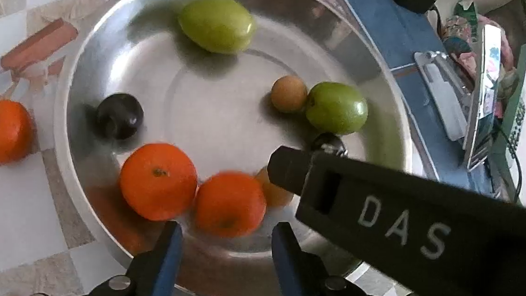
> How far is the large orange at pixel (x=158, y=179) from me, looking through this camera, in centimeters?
13.1 centimeters
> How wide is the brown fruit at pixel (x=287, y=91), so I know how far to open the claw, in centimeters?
2.4 centimeters
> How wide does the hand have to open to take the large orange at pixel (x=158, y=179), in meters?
0.039 meters
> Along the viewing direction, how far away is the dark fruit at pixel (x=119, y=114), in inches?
5.7 inches
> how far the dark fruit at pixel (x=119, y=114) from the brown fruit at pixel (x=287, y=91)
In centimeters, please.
10.3 centimeters
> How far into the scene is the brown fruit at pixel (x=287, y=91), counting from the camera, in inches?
7.0 inches
